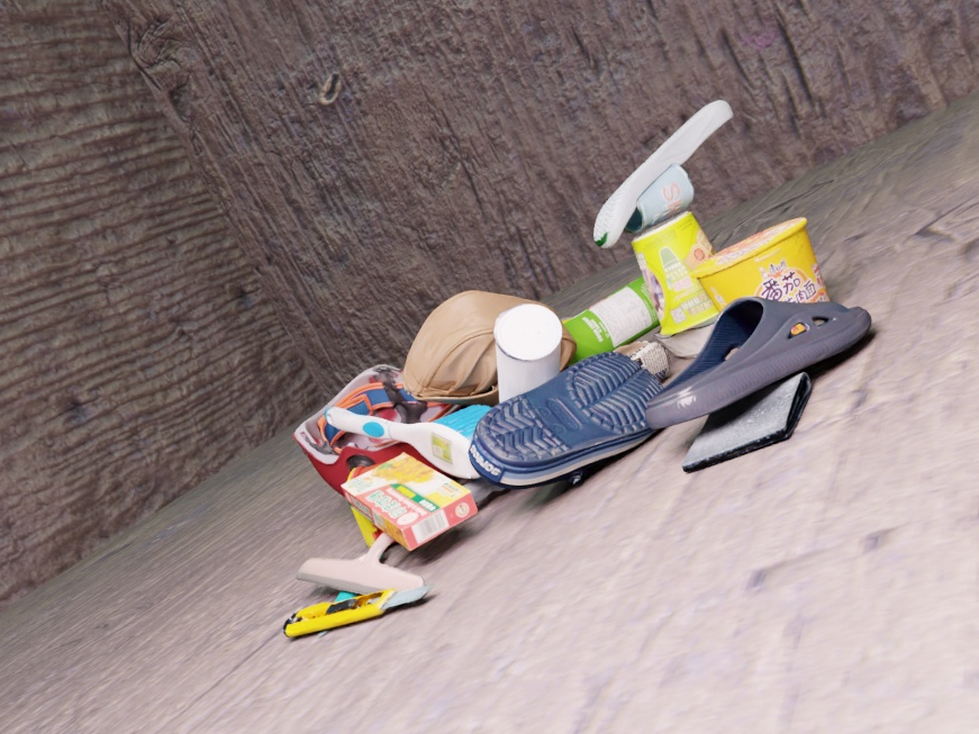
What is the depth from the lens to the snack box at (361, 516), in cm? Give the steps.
Edges: (364, 455), (365, 545)
Real size across the view ≈ 9.9 cm
Apparent size = sqrt((365 - 364)^2 + (545 - 455)^2) = 90 px
Focal length ≈ 1030 px
Depth = focal length * real size / apparent size = 1030 * 9.9 / 90 = 113.3 cm
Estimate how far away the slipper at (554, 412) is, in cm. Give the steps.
Edges: (471, 463), (661, 381)
Real size across the view ≈ 20.3 cm
Apparent size = sqrt((661 - 471)^2 + (463 - 381)^2) = 207 px
Depth = focal length * real size / apparent size = 1030 * 20.3 / 207 = 101.0 cm
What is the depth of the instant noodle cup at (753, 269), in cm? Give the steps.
Edges: (693, 275), (811, 241)
Real size across the view ≈ 13.5 cm
Apparent size = sqrt((811 - 693)^2 + (275 - 241)^2) = 123 px
Depth = focal length * real size / apparent size = 1030 * 13.5 / 123 = 113.0 cm
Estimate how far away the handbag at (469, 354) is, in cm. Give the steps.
Edges: (409, 347), (575, 346)
Real size across the view ≈ 18.9 cm
Apparent size = sqrt((575 - 409)^2 + (347 - 346)^2) = 166 px
Depth = focal length * real size / apparent size = 1030 * 18.9 / 166 = 117.3 cm
